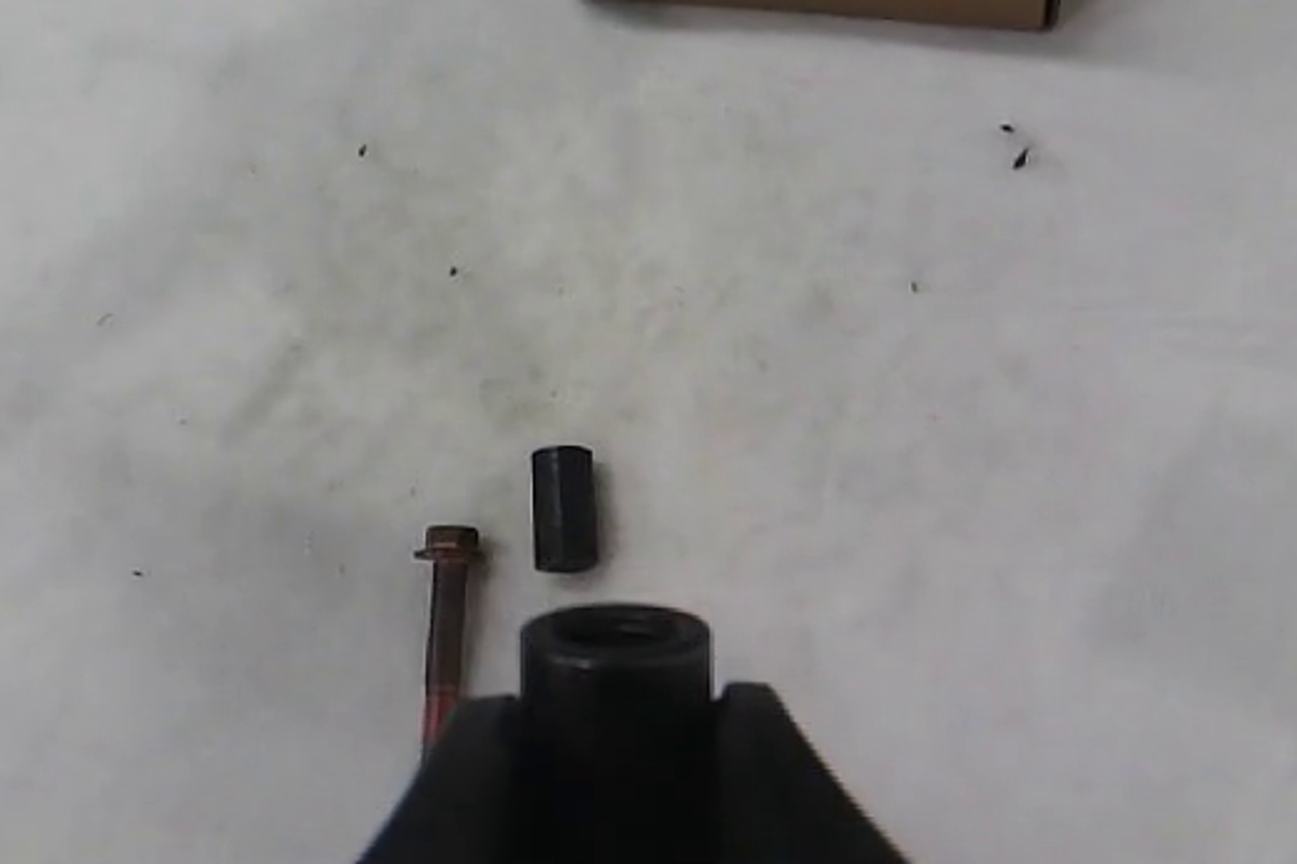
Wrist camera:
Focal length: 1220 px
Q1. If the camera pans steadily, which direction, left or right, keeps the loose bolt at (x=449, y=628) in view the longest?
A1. left

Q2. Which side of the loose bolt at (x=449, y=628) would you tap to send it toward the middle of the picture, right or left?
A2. left

